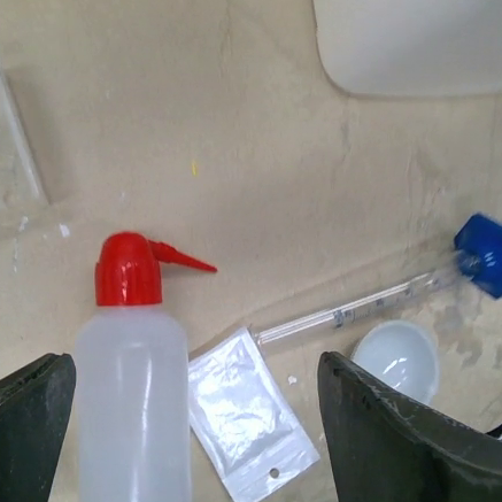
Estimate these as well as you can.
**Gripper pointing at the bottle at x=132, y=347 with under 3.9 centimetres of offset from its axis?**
nope

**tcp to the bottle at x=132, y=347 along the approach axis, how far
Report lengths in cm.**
5.3 centimetres along the approach axis.

